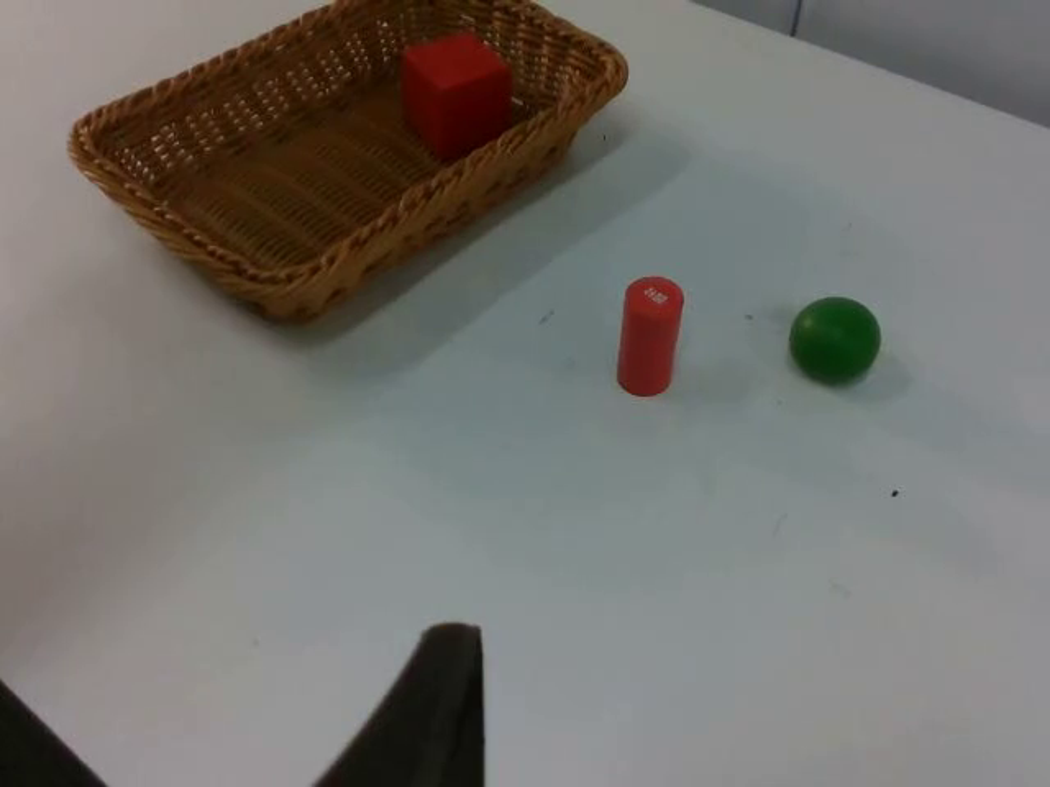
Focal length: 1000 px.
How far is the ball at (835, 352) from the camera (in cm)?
51.7
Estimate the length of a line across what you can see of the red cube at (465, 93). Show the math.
Real size ≈ 7.5 cm
Endpoints: (403, 110), (511, 81)
Size in the image = √((511 − 403)² + (110 − 81)²) = 112 px
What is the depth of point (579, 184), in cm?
64.8
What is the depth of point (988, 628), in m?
0.439
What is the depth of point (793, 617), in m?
0.442
